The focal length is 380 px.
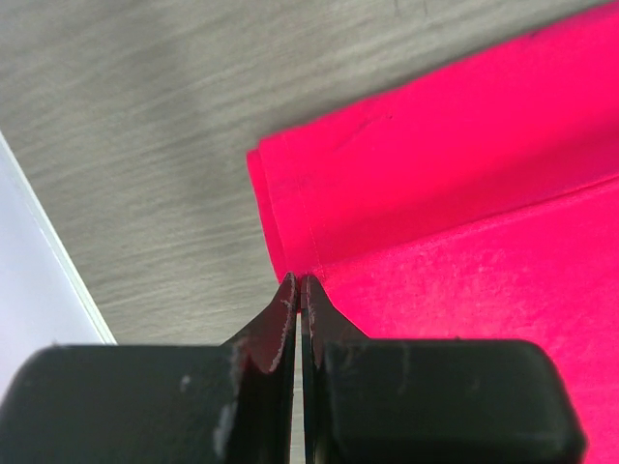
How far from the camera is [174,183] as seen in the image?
24.7 centimetres

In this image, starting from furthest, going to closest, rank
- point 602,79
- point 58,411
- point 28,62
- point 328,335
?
point 28,62 → point 602,79 → point 328,335 → point 58,411

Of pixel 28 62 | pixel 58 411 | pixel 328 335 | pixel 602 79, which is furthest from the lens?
pixel 28 62

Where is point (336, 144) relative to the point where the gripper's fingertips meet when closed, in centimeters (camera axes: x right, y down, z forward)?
(1.8, -7.0, 7.0)

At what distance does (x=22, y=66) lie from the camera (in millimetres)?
235

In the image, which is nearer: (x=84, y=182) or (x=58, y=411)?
(x=58, y=411)

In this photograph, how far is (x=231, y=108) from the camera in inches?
8.83

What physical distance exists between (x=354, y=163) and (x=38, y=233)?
10.29 inches

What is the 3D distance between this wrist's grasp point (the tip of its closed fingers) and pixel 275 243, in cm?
9.8

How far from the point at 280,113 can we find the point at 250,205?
61mm

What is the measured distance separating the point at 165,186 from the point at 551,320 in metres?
0.263

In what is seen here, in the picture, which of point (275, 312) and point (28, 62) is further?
point (28, 62)

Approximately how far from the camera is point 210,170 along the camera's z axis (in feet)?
0.788

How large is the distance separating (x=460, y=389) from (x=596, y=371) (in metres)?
0.289

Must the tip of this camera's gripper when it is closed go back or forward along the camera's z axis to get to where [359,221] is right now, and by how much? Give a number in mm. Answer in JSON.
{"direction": "forward", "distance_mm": 80}

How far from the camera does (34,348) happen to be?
29.3cm

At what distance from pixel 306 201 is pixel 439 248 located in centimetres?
8.6

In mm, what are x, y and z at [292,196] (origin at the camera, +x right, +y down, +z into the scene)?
(-11, -23, 231)

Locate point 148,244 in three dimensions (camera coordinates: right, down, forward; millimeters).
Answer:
(-114, 7, 267)

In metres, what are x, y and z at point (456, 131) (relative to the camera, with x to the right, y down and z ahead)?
(0.079, -0.056, 0.206)

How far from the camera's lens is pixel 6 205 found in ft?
0.960

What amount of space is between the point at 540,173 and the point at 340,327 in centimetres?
17.4

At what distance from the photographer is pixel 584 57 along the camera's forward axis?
0.608ft

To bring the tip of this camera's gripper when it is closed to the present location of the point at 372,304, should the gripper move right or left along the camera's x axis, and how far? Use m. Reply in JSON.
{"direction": "right", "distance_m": 0.044}

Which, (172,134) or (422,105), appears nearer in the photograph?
(422,105)

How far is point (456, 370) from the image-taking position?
33mm

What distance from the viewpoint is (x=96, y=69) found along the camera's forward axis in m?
0.228
